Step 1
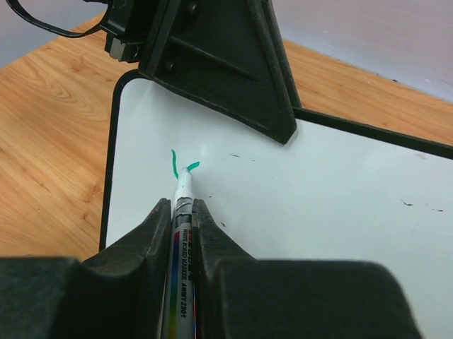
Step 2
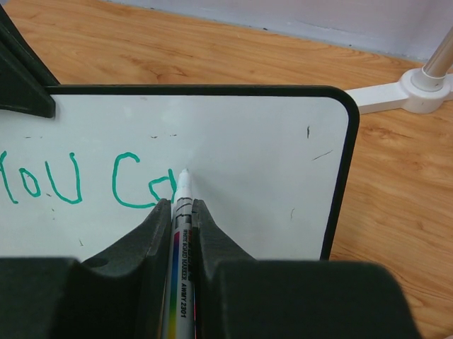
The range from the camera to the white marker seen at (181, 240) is 12 cm.
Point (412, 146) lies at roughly 39 cm from the camera.
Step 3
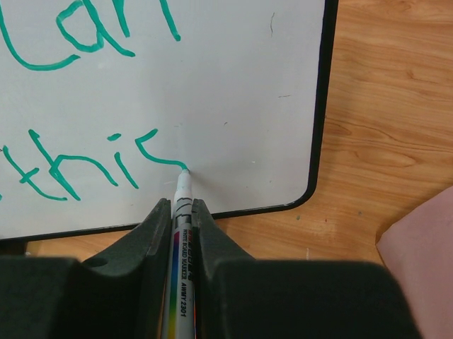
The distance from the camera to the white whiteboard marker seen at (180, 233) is 12 cm.
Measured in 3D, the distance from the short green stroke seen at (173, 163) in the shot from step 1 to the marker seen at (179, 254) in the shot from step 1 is 9 cm.
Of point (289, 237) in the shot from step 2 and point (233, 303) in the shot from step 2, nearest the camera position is point (233, 303) in the shot from step 2.
